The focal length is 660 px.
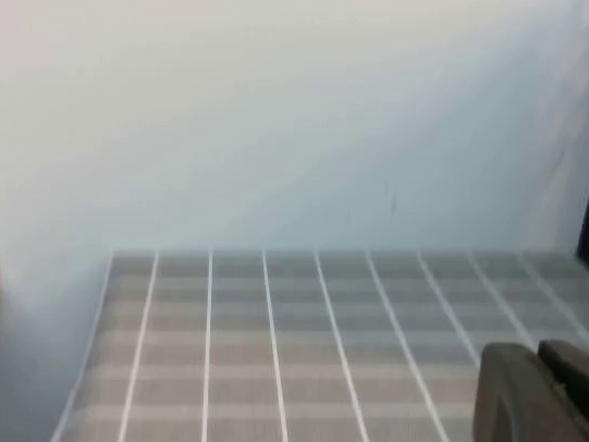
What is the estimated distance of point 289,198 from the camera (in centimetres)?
61.0

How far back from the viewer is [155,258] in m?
0.621

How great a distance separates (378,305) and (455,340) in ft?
0.241

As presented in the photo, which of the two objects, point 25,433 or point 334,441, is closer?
point 334,441

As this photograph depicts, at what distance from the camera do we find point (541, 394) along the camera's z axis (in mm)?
91

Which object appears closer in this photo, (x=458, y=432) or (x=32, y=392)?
(x=458, y=432)

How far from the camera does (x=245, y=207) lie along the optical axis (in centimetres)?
60.8

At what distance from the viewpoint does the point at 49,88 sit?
0.542m

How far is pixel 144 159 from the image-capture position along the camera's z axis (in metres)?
0.577

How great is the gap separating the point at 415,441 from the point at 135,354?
209 millimetres

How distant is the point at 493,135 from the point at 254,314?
27.1 centimetres

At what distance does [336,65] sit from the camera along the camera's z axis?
56.4 centimetres

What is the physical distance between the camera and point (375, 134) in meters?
0.594

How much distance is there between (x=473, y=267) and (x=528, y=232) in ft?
0.211

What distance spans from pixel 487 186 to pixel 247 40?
10.31 inches

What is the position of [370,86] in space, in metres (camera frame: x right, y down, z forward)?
(0.066, -0.116, 0.575)

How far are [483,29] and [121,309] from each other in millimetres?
383

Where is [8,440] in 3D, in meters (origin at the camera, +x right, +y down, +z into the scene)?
(-0.299, 0.229, 0.683)

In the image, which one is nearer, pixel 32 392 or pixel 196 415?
pixel 196 415

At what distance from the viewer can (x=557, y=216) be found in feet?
2.137

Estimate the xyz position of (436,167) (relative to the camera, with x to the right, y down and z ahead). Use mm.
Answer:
(130, -50, 615)
